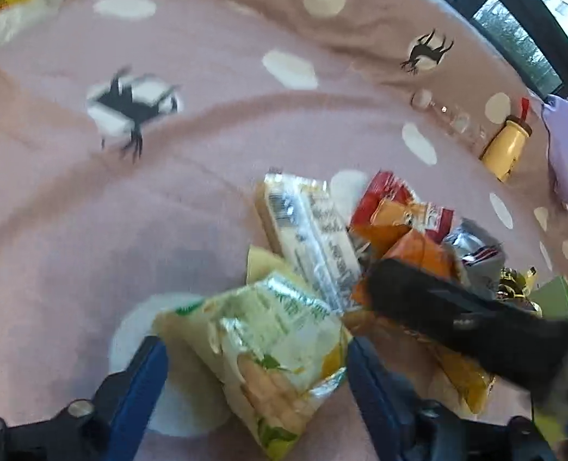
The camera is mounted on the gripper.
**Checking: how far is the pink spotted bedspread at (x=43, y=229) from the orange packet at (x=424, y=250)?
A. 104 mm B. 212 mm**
B.

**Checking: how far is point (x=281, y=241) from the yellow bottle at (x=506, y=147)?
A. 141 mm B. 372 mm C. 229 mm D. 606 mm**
D.

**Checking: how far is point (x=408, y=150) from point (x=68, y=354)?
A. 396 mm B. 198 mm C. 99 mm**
A.

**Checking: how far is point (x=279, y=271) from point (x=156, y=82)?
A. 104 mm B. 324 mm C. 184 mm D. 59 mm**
C.

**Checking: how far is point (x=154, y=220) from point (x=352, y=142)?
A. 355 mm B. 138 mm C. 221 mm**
C.

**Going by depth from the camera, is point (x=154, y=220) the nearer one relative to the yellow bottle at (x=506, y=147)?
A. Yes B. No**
A.

